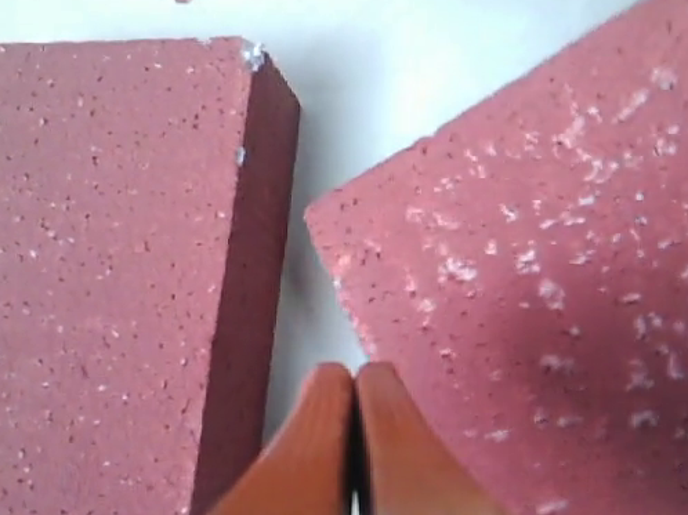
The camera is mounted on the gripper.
[request] Where along the depth axis is the point at column 323, row 503, counting from the camera (m)? Use a full sentence.
[reply] The distance between the lens and the point at column 323, row 503 is 0.076 meters.
[request] I need to know which is nearer the camera, the point at column 475, row 499 or the point at column 321, row 151. Use a full sentence.
[reply] Of the two, the point at column 475, row 499 and the point at column 321, row 151, the one nearest the camera is the point at column 475, row 499.
[request] What's the as-the-crow-flies distance from the point at column 323, row 503 to the point at column 475, row 499 (m)? Use a full sentence.
[reply] Measured point to point, the point at column 323, row 503 and the point at column 475, row 499 are 0.017 meters apart.
